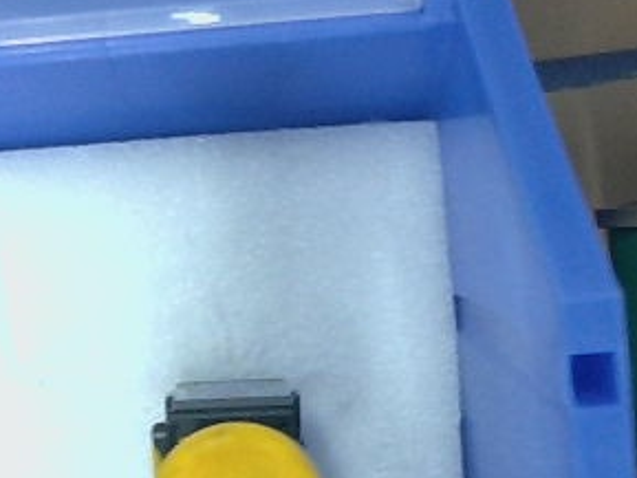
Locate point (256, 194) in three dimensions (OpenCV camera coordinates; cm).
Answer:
(-1.8, -1.3, 29.5)

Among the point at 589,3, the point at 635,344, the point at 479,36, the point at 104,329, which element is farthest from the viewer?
the point at 589,3

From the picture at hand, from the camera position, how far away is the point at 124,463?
0.294 meters

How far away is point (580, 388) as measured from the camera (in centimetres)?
19.1

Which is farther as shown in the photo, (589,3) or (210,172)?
(589,3)

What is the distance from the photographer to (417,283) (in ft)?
0.974

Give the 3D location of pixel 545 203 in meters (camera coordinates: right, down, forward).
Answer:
(0.045, -0.007, 0.208)

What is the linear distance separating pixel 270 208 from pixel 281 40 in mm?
54

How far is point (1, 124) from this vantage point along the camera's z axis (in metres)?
0.283

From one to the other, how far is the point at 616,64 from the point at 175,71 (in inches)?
5.70

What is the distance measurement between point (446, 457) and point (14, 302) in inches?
5.26

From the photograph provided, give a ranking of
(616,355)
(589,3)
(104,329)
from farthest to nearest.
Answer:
(589,3) > (104,329) > (616,355)

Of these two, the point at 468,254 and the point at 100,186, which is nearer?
the point at 468,254

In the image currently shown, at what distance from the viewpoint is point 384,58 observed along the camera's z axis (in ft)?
0.888

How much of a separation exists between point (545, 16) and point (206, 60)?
0.395 feet

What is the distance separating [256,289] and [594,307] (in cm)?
12.5

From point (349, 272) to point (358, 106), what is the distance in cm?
4.7

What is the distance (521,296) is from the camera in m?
0.219

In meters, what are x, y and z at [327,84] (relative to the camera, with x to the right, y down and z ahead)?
(0.002, -0.042, 0.281)

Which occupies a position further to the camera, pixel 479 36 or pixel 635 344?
pixel 635 344

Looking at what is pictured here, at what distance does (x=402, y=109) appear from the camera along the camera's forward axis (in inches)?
11.60

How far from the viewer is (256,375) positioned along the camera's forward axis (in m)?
0.296

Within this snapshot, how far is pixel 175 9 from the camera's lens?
0.261 meters
